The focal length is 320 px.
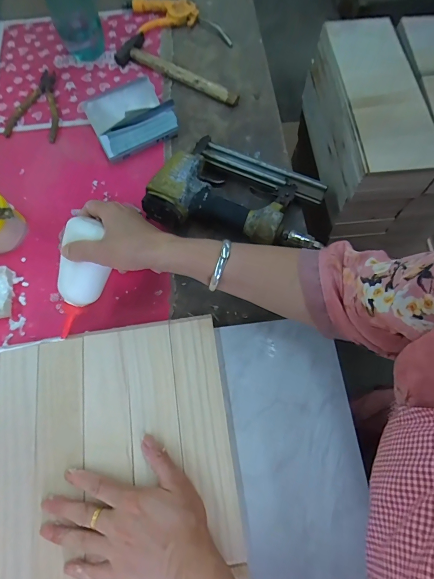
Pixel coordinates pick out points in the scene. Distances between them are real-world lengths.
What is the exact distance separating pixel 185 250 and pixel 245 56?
48.8 cm

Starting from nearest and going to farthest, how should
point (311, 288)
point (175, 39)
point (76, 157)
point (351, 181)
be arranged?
point (311, 288) → point (351, 181) → point (76, 157) → point (175, 39)

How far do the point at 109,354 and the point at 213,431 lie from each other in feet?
0.533

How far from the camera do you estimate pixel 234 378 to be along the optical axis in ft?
1.354

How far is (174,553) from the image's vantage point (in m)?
0.312

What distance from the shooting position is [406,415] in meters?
0.257

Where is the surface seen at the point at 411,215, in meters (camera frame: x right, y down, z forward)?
(0.317, -0.120, 0.529)

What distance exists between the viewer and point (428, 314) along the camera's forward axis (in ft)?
0.787

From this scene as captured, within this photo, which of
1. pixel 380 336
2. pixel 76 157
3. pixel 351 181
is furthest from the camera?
pixel 76 157

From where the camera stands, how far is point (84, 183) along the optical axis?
534 mm

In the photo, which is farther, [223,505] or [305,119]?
[305,119]

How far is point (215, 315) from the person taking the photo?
0.453 metres

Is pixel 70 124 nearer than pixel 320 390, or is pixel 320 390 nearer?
pixel 320 390

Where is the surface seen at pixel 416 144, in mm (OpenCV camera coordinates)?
(251, -182, 408)

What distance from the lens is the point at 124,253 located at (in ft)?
1.145

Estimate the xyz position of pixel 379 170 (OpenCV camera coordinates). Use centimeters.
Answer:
(20.0, -14.7, 40.0)

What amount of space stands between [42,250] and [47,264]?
0.026 m

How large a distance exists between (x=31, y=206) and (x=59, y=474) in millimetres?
395

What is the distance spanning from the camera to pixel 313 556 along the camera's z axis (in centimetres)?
35.1

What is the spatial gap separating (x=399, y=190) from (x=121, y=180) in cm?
41.8

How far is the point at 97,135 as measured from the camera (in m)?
0.550

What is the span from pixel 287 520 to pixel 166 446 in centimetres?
15.8
